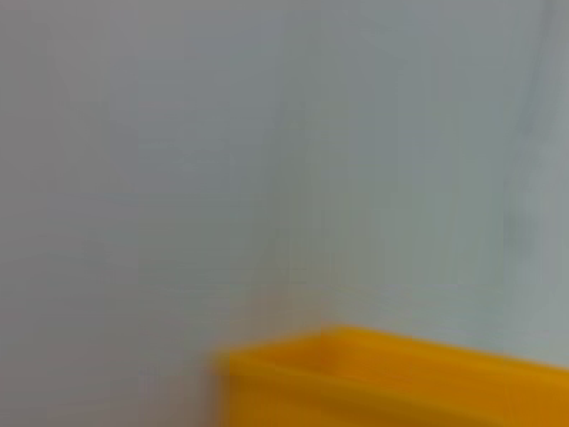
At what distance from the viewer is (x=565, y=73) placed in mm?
829

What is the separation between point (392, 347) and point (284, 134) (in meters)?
0.161

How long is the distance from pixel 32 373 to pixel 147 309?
7.6 centimetres

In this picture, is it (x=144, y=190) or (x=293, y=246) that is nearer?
(x=144, y=190)

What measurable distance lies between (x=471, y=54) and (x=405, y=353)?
0.955 feet

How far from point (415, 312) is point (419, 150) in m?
0.141

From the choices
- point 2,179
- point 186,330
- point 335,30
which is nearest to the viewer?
point 2,179

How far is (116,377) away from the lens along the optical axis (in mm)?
453

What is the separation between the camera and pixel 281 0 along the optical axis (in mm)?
516

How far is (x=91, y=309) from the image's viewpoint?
1.416 ft

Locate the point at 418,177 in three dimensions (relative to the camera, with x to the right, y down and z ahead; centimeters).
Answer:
(10.8, -2.9, 69.9)

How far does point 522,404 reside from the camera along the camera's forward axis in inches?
20.63

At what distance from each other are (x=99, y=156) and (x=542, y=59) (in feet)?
1.808

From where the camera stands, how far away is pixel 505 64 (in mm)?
800

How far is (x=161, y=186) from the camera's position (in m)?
0.459

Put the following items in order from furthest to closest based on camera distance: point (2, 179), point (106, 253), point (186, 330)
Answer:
point (186, 330) → point (106, 253) → point (2, 179)

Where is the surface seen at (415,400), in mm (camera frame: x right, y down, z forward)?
(65, 93, 427)

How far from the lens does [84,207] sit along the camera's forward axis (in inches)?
16.47

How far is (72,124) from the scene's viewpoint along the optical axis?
40.5cm

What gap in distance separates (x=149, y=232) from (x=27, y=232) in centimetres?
7.6

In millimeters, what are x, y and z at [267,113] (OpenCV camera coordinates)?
(-10, -59, 522)

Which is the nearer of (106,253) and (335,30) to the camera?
(106,253)

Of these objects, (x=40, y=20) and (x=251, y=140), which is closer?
(x=40, y=20)
